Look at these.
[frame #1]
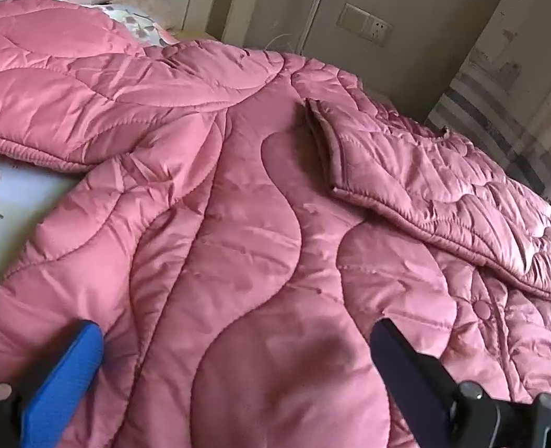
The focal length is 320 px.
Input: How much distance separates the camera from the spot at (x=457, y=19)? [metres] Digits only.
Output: 0.810
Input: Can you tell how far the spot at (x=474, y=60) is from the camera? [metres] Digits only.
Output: 0.707
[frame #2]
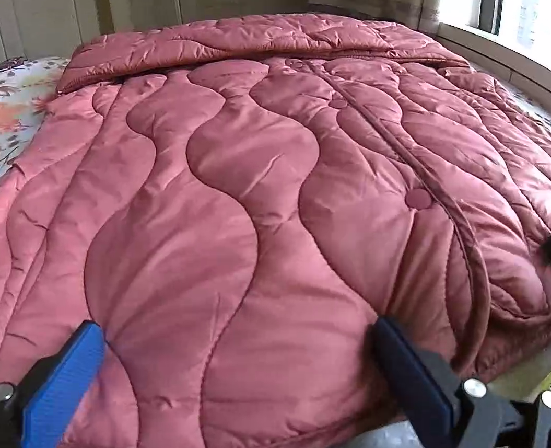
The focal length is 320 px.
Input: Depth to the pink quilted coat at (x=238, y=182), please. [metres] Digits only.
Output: 0.157
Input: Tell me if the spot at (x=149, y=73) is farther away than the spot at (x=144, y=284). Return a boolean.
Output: true
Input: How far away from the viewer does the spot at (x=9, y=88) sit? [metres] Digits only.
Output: 0.328
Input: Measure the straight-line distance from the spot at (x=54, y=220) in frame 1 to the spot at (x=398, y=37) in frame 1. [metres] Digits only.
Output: 1.134
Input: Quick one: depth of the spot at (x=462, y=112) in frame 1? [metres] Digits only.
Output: 0.765
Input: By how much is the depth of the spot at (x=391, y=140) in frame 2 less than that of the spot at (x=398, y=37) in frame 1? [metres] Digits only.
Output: 0.713
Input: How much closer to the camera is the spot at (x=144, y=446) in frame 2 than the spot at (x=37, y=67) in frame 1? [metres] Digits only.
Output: 0.070
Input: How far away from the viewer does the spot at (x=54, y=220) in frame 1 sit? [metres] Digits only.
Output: 0.101
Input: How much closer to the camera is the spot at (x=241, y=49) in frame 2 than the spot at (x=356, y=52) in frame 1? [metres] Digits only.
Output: 0.650
